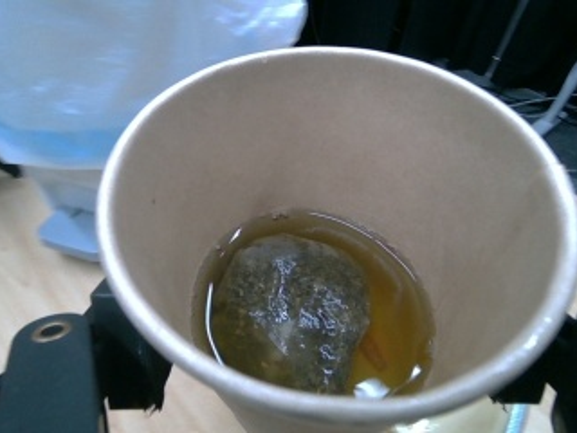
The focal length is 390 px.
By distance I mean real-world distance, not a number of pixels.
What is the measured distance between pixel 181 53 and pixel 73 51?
0.179 feet

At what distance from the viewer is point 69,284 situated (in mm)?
310

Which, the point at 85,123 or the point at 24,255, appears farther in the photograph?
the point at 24,255

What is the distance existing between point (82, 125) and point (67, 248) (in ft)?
0.39

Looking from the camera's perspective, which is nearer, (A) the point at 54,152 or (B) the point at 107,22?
(B) the point at 107,22

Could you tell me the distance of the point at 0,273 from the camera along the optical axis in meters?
0.31

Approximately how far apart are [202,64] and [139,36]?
4.0 cm

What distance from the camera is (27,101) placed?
0.704ft

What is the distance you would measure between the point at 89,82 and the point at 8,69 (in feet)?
0.14

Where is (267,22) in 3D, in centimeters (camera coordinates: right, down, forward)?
(-1.3, -12.1, 24.4)

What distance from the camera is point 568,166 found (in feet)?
5.39

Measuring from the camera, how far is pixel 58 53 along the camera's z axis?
196mm

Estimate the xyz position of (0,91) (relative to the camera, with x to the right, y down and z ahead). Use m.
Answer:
(-0.162, -0.070, 0.214)

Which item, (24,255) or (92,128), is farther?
(24,255)

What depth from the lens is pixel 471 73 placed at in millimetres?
2134

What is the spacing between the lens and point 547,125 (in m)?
1.77

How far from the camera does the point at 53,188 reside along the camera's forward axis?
0.995 feet
